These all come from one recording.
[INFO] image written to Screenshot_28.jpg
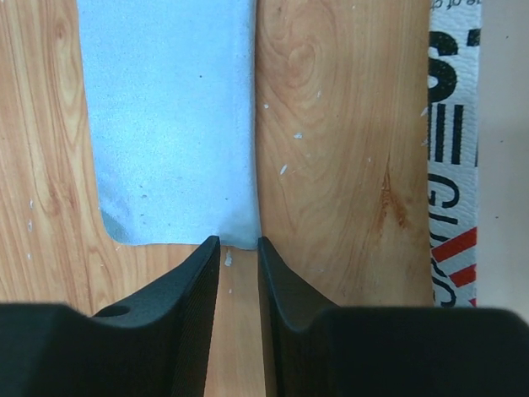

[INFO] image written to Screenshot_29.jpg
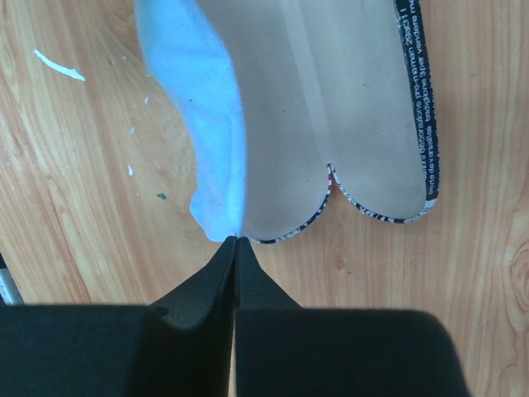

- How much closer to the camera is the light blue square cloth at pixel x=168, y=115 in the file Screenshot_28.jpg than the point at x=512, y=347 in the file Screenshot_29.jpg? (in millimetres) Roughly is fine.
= 82
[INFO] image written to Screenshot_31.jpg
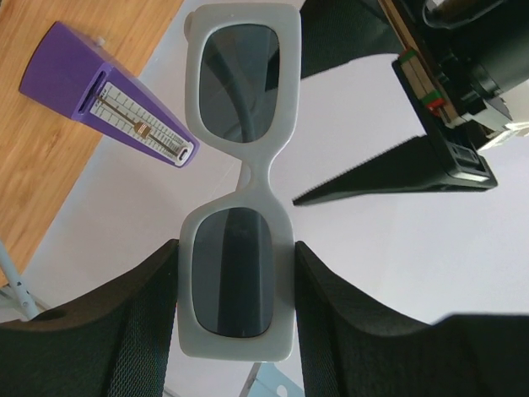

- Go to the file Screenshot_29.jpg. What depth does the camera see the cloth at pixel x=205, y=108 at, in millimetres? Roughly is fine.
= 140
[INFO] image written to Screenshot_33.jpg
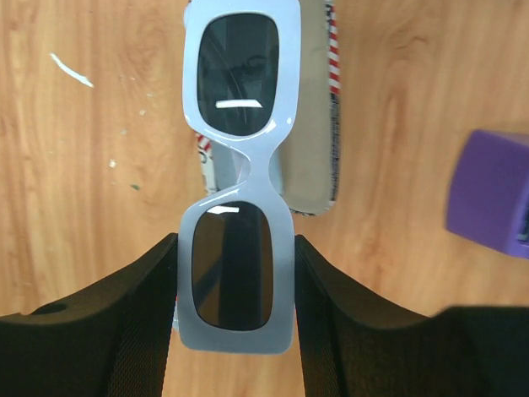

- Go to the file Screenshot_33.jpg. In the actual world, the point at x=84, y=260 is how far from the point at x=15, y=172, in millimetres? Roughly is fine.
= 88
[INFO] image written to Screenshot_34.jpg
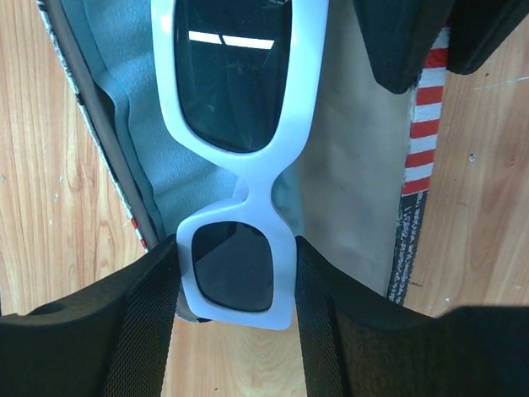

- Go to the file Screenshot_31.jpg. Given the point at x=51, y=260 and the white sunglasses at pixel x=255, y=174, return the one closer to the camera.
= white sunglasses at pixel x=255, y=174
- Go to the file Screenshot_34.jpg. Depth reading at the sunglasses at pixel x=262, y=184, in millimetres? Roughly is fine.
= 110
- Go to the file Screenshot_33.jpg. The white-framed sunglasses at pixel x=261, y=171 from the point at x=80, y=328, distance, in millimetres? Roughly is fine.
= 86
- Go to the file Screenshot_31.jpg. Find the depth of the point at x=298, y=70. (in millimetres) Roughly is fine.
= 144
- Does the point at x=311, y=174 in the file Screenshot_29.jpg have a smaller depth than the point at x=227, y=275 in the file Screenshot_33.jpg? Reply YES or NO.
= NO
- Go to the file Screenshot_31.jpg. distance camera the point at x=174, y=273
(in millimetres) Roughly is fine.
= 121
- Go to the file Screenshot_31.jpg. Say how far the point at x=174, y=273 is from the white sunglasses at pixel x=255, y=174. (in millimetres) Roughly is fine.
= 47
